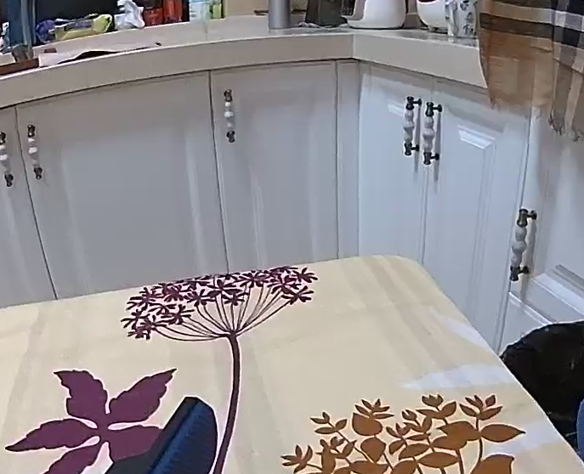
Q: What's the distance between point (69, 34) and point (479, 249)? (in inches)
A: 52.8in
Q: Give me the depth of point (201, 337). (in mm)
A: 394mm
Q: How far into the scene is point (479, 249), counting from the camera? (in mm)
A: 863mm
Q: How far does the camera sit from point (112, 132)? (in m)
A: 1.075m
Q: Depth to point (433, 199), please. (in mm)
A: 982mm
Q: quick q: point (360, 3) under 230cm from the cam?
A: yes
